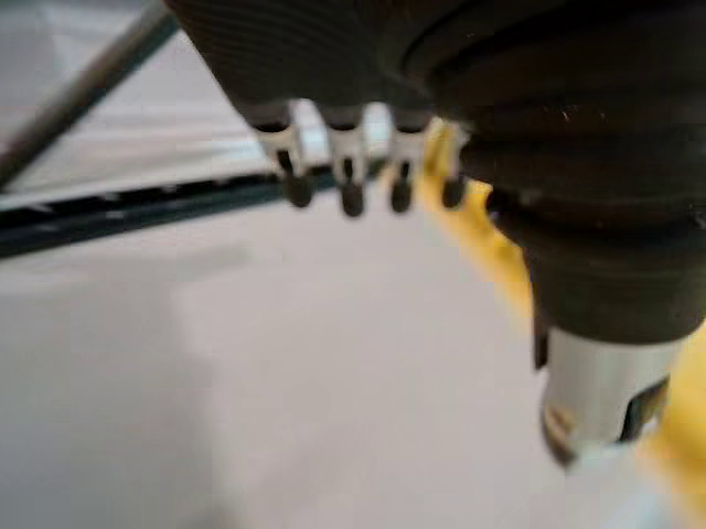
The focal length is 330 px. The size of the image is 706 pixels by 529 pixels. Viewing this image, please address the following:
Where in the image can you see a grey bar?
(77, 93)

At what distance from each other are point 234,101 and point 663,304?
0.370 ft

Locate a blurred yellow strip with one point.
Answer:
[485,236]

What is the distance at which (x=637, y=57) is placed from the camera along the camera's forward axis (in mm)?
40

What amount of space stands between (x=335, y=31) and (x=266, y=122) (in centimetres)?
6.6

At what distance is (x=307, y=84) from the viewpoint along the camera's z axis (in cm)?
8.8

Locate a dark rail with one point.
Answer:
(134, 211)

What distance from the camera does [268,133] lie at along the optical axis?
0.452 feet

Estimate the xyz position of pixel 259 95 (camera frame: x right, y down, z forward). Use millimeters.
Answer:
(-29, -50, 93)

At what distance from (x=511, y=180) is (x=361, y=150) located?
0.332 feet

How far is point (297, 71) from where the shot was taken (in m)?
0.083

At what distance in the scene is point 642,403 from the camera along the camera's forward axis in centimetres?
5.9

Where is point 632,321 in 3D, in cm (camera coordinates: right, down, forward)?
(4.1, 0.7, 5.1)

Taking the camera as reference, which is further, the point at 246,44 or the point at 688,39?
the point at 246,44

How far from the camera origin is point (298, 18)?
0.067 m

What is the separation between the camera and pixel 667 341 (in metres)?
0.051

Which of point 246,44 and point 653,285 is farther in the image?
point 246,44

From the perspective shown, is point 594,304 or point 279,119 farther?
point 279,119

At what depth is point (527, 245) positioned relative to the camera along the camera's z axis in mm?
60

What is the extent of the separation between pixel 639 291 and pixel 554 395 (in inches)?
1.25
